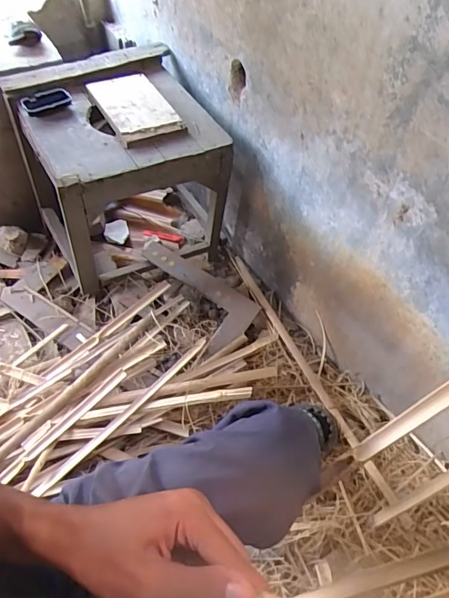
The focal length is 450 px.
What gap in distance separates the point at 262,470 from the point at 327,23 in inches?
29.95

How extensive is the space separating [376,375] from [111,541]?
2.869 feet

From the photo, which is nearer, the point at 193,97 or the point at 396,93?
the point at 396,93

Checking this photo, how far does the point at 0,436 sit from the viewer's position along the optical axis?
94.7 centimetres

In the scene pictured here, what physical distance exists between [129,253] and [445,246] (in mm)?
918

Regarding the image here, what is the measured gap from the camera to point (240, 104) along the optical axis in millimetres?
1065

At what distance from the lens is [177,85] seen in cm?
118.8

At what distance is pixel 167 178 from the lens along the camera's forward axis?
40.19 inches

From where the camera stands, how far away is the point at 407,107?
0.69 meters

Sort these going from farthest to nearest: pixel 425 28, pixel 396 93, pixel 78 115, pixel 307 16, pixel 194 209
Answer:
pixel 194 209, pixel 78 115, pixel 307 16, pixel 396 93, pixel 425 28

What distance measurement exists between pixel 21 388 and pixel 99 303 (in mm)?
311

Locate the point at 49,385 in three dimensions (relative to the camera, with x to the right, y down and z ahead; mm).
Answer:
(-399, 197, 1019)

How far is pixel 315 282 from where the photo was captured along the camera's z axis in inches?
43.90

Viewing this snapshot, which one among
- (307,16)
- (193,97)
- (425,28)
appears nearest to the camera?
(425,28)

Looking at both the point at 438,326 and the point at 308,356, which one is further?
the point at 308,356

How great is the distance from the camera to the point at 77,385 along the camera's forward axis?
1.02 metres

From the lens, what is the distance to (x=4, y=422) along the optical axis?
3.183 feet

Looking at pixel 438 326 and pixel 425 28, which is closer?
pixel 425 28

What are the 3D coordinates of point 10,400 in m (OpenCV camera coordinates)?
(-0.482, 0.230, 1.005)

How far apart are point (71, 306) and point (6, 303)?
16.6 cm

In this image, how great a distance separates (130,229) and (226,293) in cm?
42.8

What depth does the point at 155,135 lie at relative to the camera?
1022 mm

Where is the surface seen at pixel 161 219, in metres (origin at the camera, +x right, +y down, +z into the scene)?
(-0.206, -0.261, 1.448)
